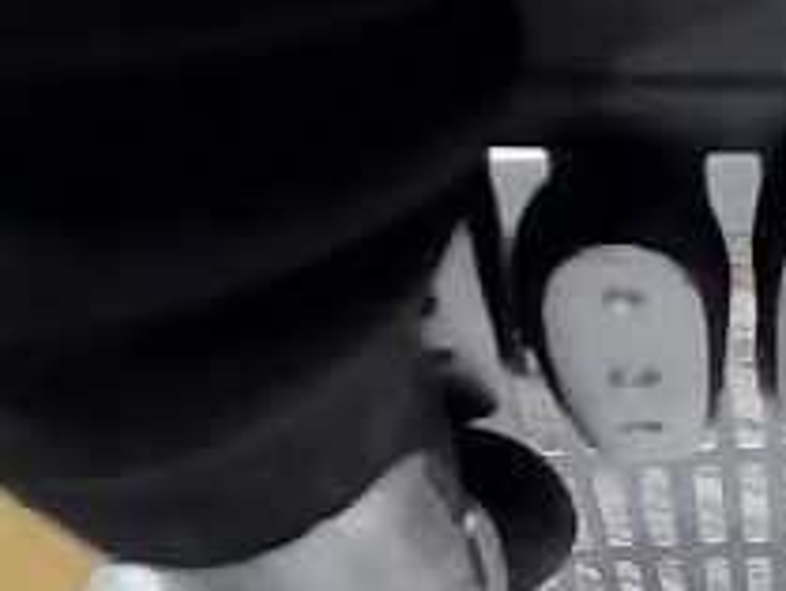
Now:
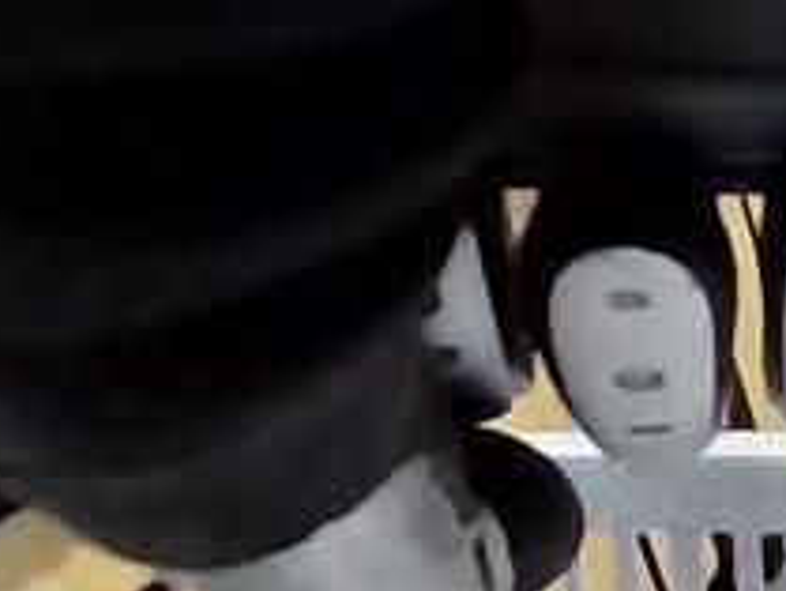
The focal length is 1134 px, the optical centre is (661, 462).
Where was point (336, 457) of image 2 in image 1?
on the gripper
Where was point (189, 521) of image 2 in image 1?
on the gripper
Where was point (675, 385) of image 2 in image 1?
on the gripper
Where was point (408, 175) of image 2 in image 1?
on the gripper
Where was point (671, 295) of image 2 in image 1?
on the gripper
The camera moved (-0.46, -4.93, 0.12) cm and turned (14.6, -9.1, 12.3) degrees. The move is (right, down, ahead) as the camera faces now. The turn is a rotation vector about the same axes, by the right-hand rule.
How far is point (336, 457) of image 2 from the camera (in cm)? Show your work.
Match in image 1: it moves with the camera, so can't triangulate
Depth ~ 7.4 cm
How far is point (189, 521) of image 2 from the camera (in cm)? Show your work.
Match in image 1: it moves with the camera, so can't triangulate
Depth ~ 7.3 cm
